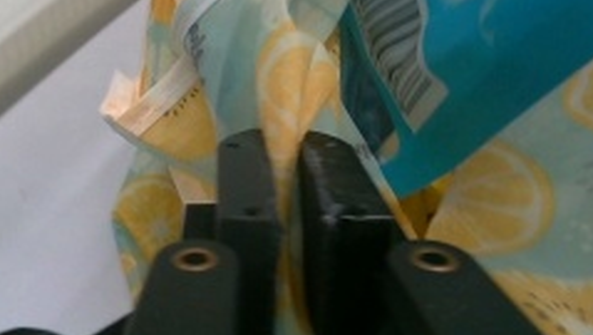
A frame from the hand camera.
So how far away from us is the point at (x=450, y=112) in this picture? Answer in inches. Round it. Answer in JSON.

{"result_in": 5}

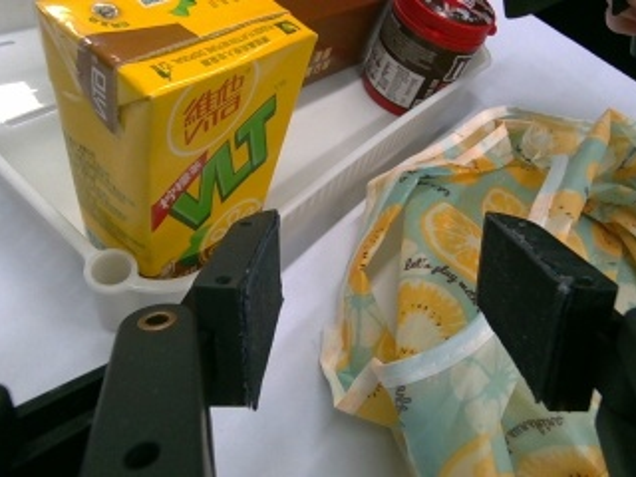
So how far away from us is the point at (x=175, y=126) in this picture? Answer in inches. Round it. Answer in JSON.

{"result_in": 5}

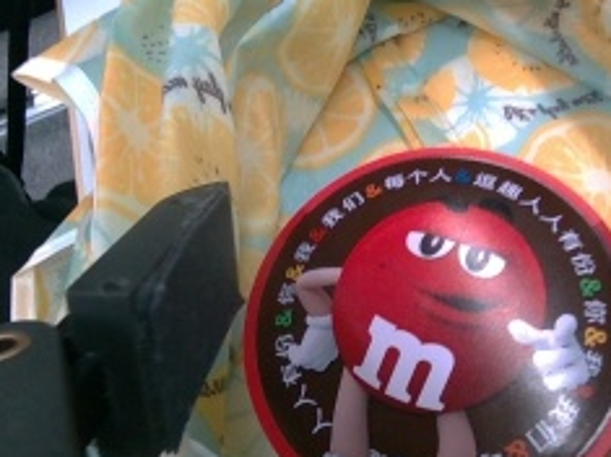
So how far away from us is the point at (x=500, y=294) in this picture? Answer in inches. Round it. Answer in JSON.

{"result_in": 3}

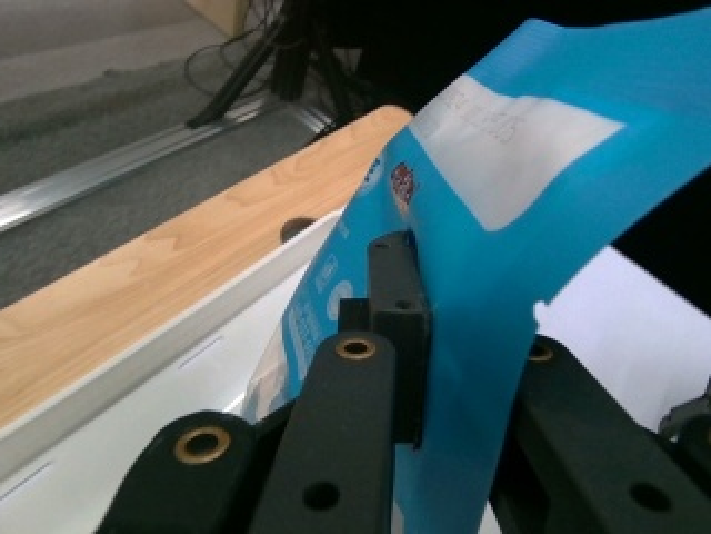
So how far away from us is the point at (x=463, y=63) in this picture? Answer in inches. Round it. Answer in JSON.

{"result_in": 48}

